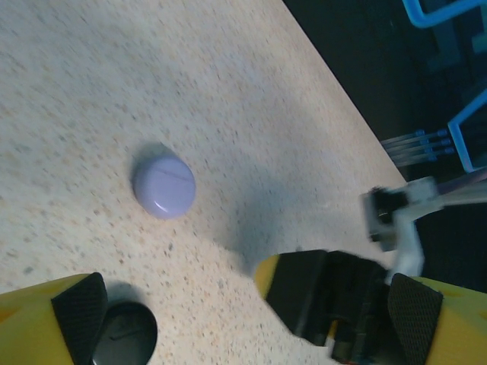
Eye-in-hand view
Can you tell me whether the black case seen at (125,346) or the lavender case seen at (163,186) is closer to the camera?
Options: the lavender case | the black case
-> the black case
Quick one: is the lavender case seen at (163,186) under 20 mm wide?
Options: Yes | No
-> No
